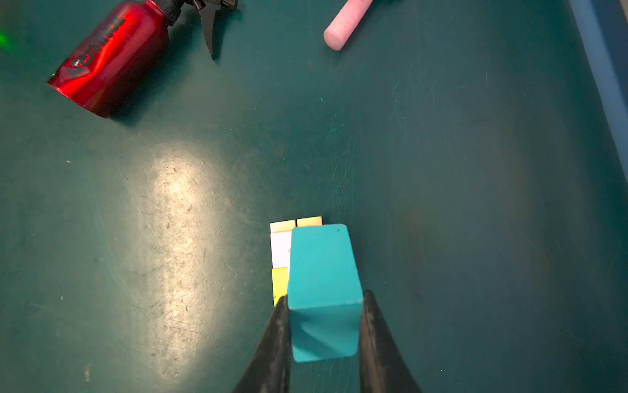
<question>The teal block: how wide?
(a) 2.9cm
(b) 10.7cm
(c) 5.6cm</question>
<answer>a</answer>
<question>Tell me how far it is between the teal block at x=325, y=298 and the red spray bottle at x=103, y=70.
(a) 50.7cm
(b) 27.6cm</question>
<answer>b</answer>
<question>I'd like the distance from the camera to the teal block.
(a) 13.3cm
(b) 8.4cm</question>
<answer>b</answer>
